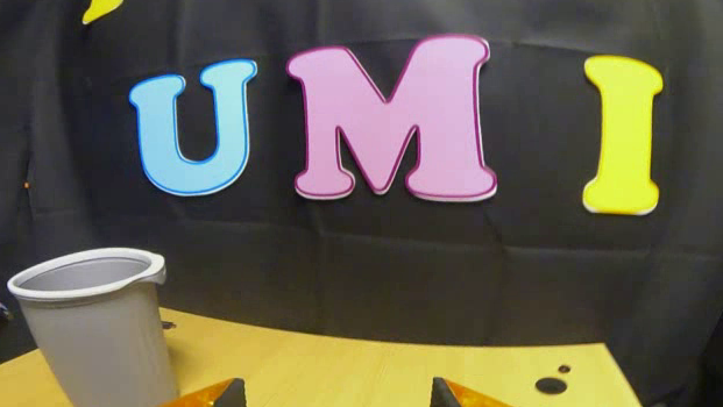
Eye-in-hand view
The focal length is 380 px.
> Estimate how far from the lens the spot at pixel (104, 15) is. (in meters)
~0.688 m.
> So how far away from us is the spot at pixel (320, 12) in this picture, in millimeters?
~581 mm.
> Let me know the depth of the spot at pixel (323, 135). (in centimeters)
~60.5 cm.
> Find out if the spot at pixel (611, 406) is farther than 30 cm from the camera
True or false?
True.
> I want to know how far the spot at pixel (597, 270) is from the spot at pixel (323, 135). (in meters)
~0.535 m.
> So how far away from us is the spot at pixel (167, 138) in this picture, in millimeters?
~693 mm.
